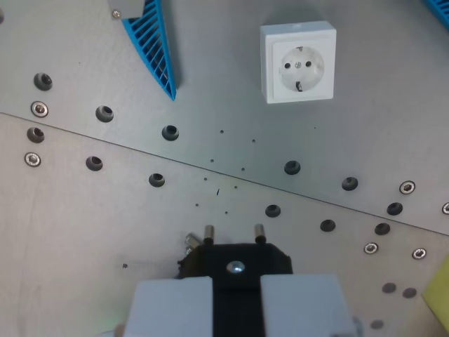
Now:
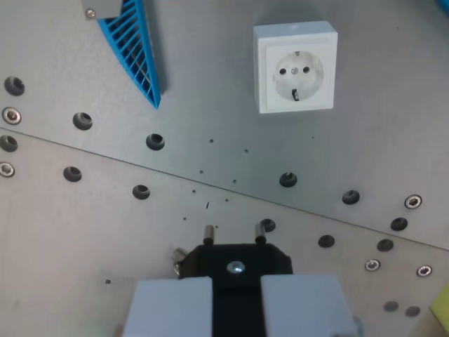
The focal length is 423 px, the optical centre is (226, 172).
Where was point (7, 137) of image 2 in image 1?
[34, 130]
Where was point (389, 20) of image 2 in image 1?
[383, 19]
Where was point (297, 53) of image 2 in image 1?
[300, 48]
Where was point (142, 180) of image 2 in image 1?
[158, 169]
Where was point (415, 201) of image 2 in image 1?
[409, 186]
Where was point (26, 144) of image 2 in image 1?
[52, 136]
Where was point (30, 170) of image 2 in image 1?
[55, 160]
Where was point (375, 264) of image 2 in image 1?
[373, 247]
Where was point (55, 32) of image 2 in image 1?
[82, 32]
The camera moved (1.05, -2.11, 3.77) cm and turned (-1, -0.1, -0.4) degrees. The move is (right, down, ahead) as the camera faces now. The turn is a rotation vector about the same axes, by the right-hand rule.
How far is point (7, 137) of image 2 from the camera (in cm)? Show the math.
Same point in image 1: (34, 130)
Lens distortion: small
With the camera's turn undone = (34, 130) rotated by (1, 0.1, 0.4) degrees = (35, 121)
Disparity in x = 35 - 7 = 28 px
Pixels from centre = 35 - 226 = -191 px
Depth = (focal length · move right - pixels from centre · move ahead) / disparity = (423 · 1.05 - (-191) · 3.77) / 28 = (444.15 - (-720.07)) / 28 = 1164.22 / 28 = 41.6 cm
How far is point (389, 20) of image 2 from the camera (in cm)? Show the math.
Same point in image 1: (383, 19)
Lens distortion: small
With the camera's turn undone = (383, 19) rotated by (1, 0.1, 0.4) degrees = (386, 12)
Disparity in y = 12 - 20 = -8 px, too small to triangulate
Depth by eye ≈ 36.4 cm
